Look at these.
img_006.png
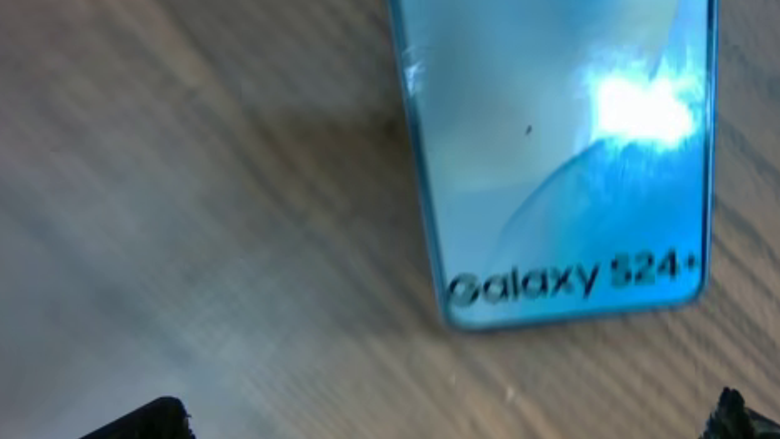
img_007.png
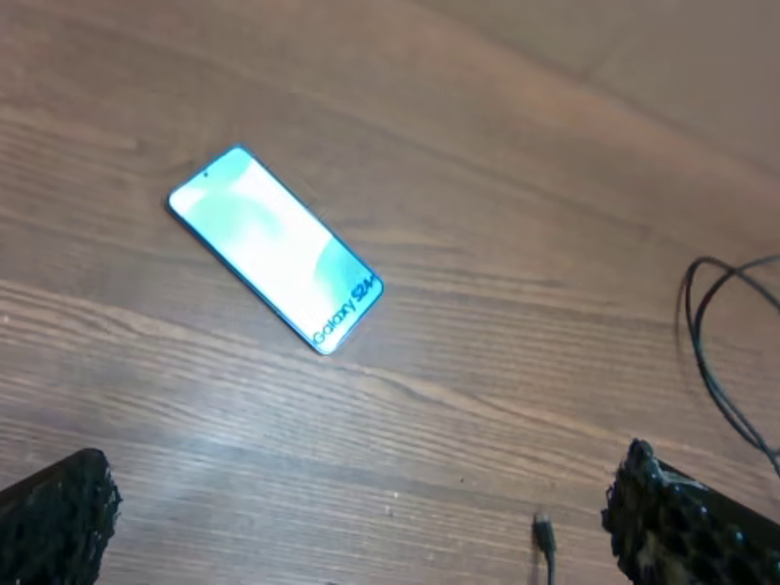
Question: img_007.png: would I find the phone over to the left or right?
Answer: Left.

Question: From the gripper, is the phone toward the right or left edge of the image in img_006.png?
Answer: Right.

